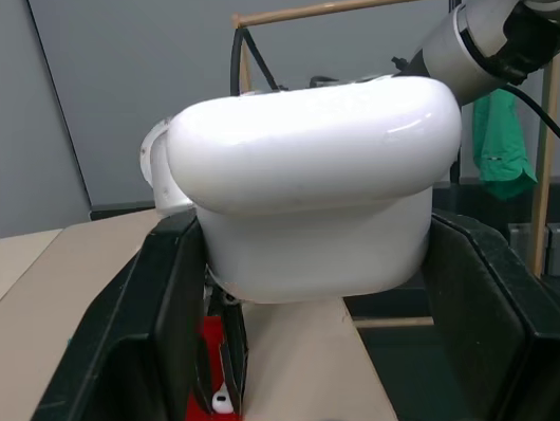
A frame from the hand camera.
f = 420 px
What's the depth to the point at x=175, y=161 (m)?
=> Depth: 0.073 m.
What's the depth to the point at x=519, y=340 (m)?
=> Depth: 0.061 m.
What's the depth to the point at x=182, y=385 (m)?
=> Depth: 0.071 m.
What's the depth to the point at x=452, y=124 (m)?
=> Depth: 0.071 m.
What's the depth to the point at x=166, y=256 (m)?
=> Depth: 0.075 m.
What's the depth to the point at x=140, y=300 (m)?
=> Depth: 0.065 m.
